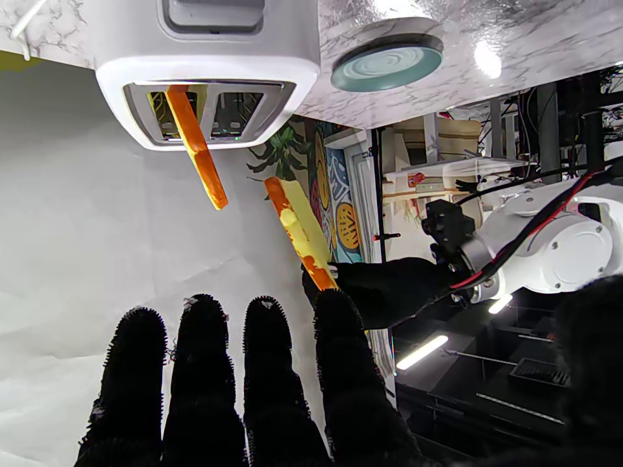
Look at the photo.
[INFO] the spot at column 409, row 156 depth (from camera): 317.6 cm
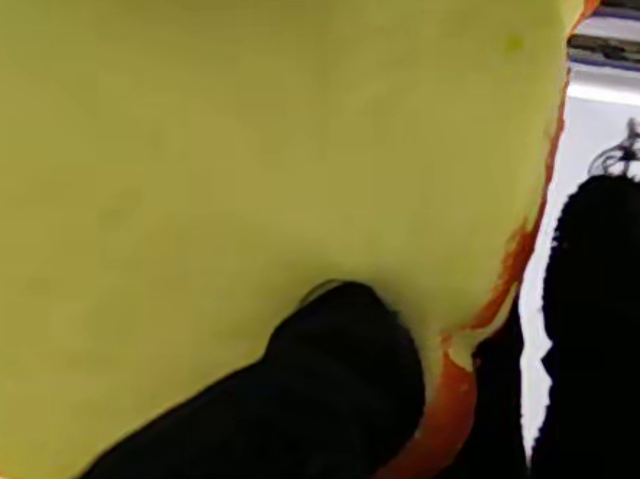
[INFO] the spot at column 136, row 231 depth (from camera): 12.0 cm
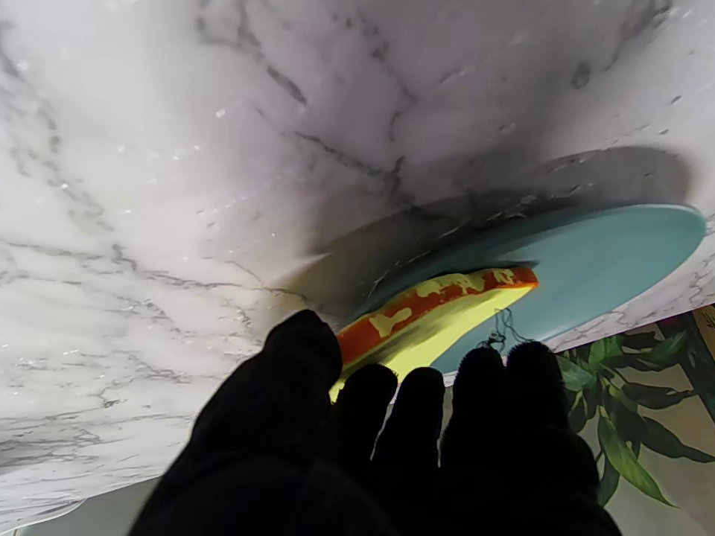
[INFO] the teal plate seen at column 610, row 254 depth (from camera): 17.2 cm
